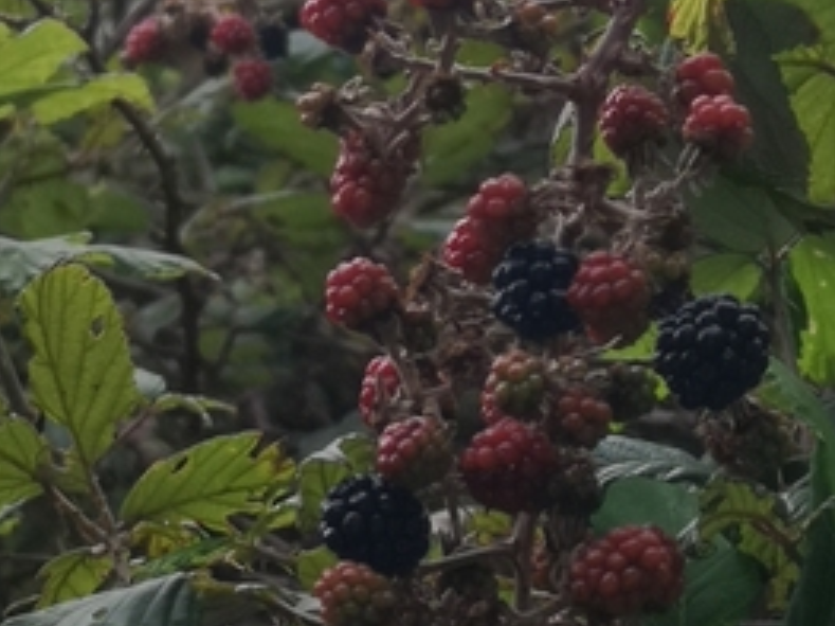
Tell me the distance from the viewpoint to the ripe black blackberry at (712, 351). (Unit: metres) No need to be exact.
~0.41 m.
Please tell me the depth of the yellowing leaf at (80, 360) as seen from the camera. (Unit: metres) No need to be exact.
~0.49 m.
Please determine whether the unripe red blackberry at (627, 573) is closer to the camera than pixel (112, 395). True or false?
True.
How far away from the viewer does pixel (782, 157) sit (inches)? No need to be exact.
~19 in.
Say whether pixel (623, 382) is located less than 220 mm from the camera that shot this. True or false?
False.
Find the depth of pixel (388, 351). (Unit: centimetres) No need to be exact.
~42 cm.
